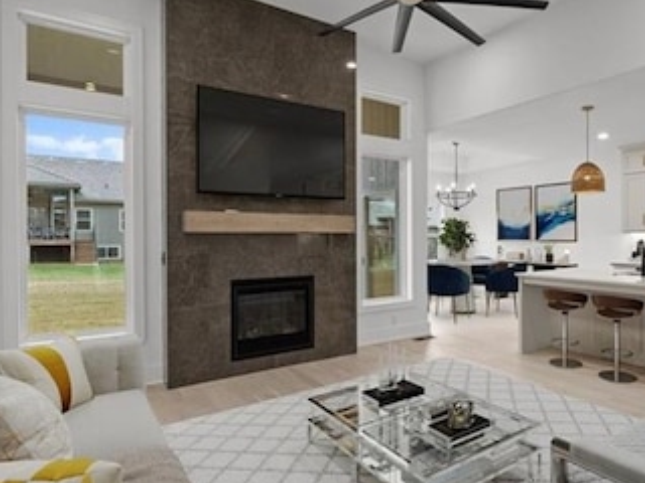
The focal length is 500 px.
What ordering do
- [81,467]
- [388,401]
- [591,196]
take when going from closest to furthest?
1. [81,467]
2. [388,401]
3. [591,196]

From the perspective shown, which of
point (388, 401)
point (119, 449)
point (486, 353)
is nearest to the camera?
point (119, 449)

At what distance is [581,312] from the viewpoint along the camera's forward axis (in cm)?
459

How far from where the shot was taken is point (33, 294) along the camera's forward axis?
4.35 m

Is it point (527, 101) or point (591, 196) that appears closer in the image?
point (527, 101)

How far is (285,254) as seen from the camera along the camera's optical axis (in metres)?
4.97

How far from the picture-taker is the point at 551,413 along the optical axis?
10.4 feet

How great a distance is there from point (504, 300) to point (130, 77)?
6.96 m

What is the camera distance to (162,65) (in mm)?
4479

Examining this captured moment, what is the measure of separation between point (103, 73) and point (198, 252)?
5.31 ft

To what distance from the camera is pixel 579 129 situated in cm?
560

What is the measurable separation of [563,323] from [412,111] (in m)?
2.97

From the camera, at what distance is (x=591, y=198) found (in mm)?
7416

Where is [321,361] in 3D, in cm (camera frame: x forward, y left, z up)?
(503, -6, -117)

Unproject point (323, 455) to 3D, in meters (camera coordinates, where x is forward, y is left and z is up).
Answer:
(2.86, -0.05, -1.19)

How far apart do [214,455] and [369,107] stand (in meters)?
3.95

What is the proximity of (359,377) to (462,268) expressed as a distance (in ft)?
10.8

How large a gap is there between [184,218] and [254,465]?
2265 millimetres

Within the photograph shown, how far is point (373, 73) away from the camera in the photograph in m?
5.47

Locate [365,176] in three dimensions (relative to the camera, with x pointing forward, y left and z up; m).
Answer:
(5.66, -0.55, 0.75)

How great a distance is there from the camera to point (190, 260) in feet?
14.9

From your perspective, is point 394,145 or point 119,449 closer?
point 119,449

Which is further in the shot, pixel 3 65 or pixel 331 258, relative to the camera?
pixel 331 258
